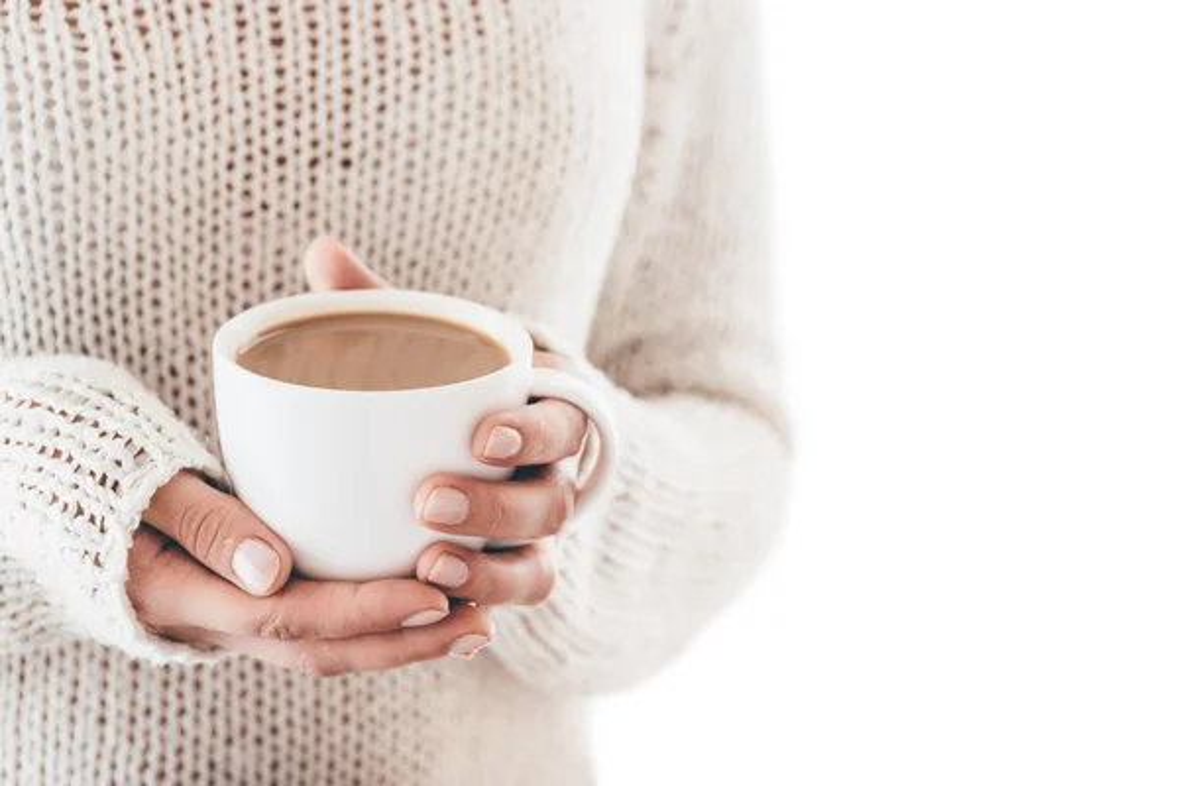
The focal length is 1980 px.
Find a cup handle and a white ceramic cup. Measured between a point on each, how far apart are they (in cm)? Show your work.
Cup handle: pixel (600, 427), depth ≈ 62.7 cm
White ceramic cup: pixel (374, 435), depth ≈ 57.4 cm
Gap in the image plane ≈ 6.6 cm
Depth gap = 62.7 - 57.4 = 5.3 cm
Total distance = sqrt(gap in the image plane^2 + depth gap^2) = sqrt(6.6^2 + 5.3^2) = 8.5 cm
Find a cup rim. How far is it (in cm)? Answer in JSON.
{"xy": [370, 301], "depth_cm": 64.0}
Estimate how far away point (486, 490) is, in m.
0.601
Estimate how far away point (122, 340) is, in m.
0.736
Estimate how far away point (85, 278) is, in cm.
72.6
